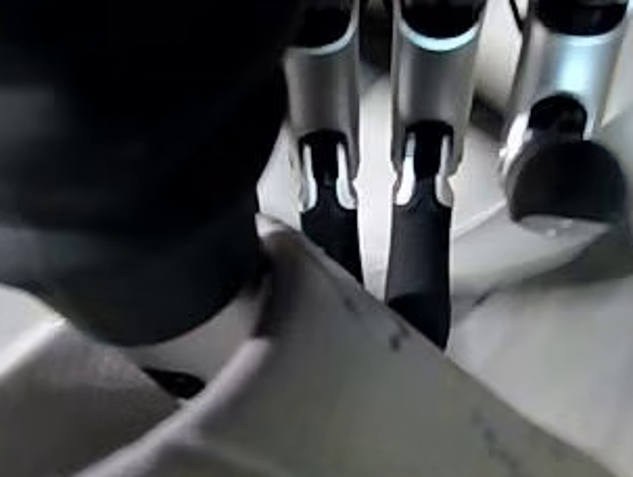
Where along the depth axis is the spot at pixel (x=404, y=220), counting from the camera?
Approximately 15.3cm
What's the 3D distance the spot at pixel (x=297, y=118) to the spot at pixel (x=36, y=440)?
Approximately 9.4cm
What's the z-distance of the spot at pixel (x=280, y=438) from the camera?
Approximately 7.4cm
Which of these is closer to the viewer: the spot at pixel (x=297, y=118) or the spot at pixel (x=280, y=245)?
The spot at pixel (x=280, y=245)
